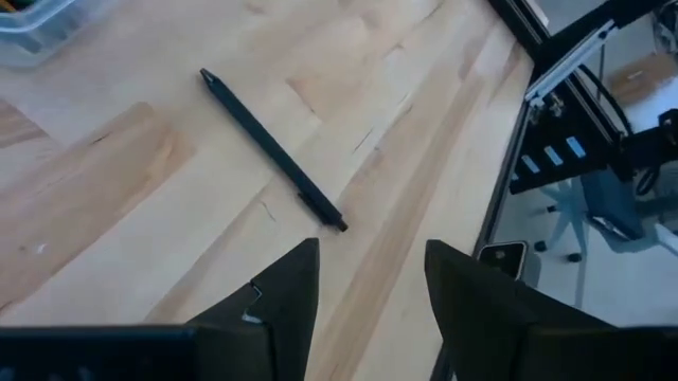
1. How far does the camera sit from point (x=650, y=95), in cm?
284.3cm from the camera.
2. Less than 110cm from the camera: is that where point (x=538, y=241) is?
no
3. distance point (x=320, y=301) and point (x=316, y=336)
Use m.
They're about 0.022m apart.
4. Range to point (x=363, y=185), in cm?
About 27.4cm from the camera.
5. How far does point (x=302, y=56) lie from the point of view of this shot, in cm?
About 27.7cm.
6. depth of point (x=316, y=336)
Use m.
I'd say 0.217m.
